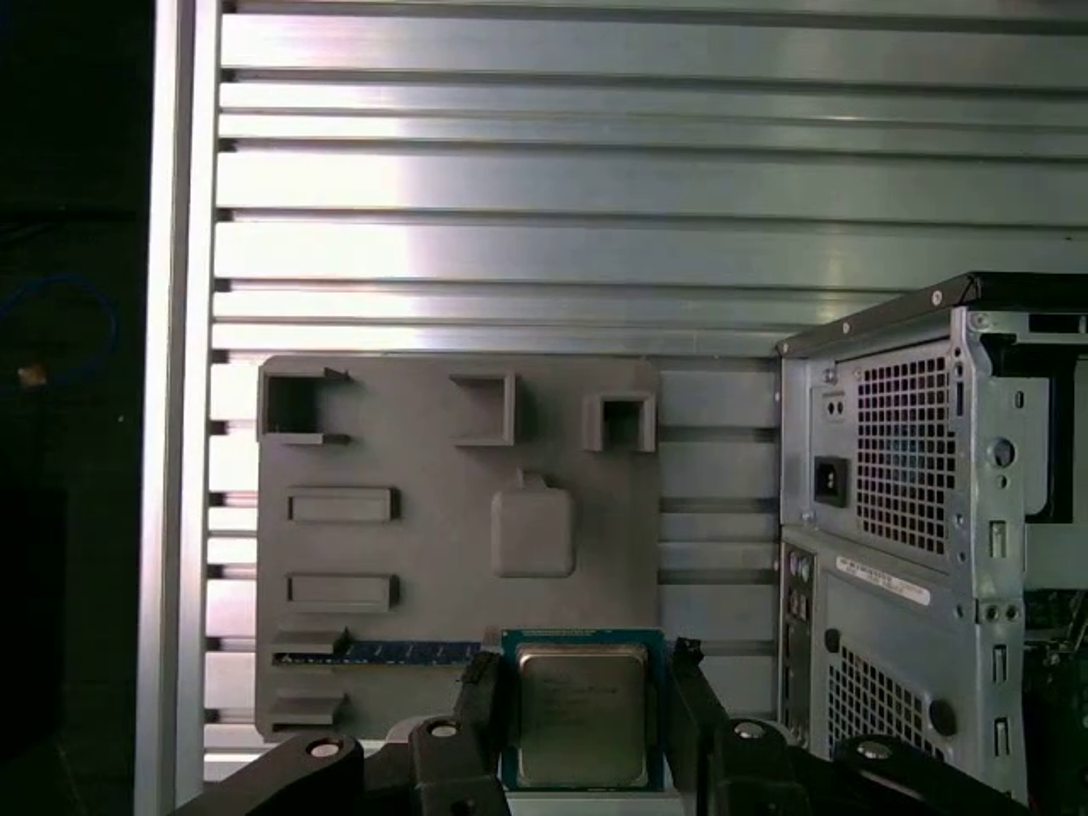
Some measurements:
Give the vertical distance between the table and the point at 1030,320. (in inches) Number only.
6.6

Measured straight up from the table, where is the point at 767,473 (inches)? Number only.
0.0

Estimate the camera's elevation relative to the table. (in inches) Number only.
14.8

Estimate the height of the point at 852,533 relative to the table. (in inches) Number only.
2.4

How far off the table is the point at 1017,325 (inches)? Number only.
6.6

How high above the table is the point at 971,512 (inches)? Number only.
6.7

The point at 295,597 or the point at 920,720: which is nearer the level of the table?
point at 295,597

